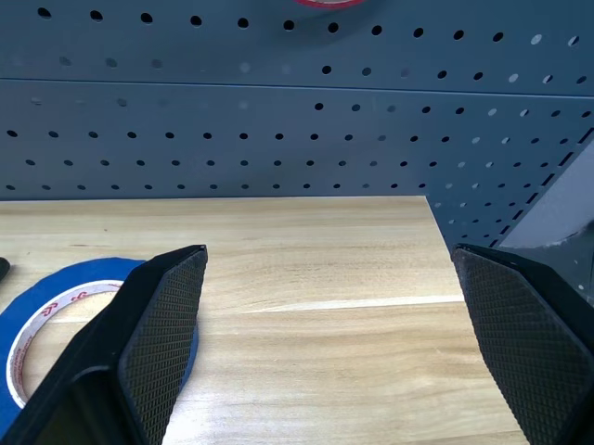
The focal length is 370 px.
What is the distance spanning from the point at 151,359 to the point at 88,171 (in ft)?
0.77

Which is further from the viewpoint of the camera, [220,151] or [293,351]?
[220,151]

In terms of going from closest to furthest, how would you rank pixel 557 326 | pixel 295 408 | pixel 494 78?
1. pixel 557 326
2. pixel 295 408
3. pixel 494 78

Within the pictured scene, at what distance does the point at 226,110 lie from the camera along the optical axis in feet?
0.76

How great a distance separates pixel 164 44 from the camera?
0.642ft

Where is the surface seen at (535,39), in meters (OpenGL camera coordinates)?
(0.143, 0.106, -0.214)

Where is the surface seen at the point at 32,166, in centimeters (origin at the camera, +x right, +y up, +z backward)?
(-17.9, 3.7, -25.0)

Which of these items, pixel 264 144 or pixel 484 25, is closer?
pixel 484 25

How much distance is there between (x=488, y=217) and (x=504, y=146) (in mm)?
111

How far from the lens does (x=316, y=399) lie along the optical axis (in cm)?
19.3

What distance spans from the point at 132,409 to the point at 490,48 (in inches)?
9.85

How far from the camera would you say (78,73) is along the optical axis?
8.05 inches

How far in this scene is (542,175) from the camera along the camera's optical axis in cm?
32.8

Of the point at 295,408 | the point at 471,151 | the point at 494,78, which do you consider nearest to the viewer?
the point at 295,408

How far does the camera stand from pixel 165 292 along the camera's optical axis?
7.4 cm

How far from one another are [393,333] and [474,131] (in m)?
0.16

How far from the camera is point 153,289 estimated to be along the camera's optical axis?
0.232 feet

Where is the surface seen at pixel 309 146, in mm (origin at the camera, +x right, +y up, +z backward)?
(12, 52, -262)

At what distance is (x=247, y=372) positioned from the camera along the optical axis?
19.9cm

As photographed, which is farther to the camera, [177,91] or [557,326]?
[177,91]

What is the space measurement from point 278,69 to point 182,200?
0.409ft

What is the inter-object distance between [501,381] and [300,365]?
13.9cm

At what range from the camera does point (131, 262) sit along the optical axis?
0.765 ft
